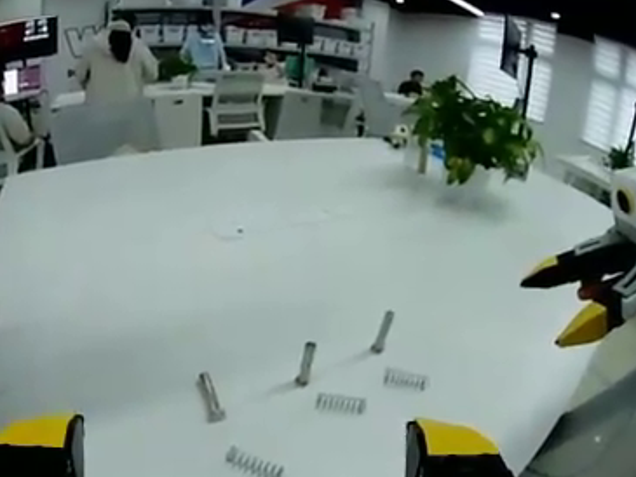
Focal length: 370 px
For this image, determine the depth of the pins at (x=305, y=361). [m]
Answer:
Somewhere near 0.360 meters.
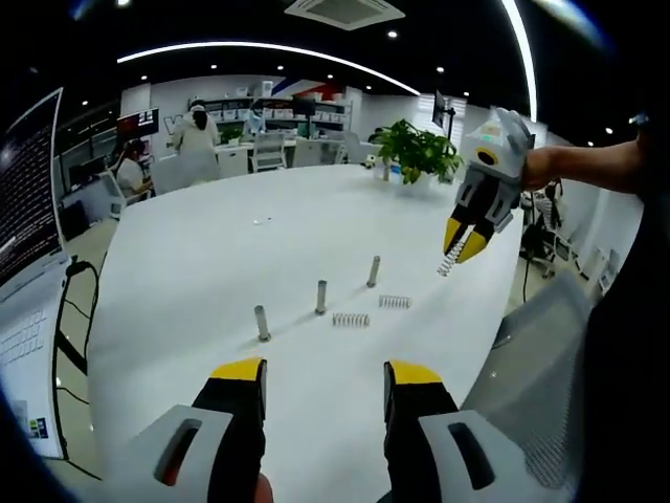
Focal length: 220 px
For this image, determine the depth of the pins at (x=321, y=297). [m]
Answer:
Somewhere near 0.304 meters.
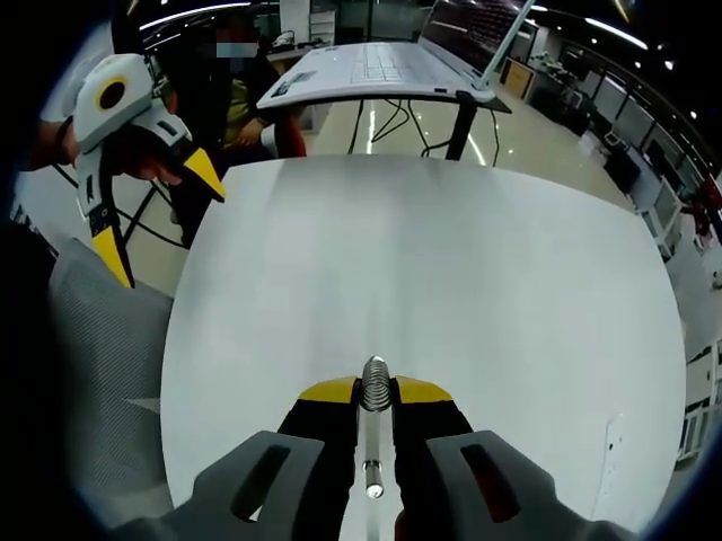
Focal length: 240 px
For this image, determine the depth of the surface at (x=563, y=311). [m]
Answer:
Somewhere near 0.230 meters.
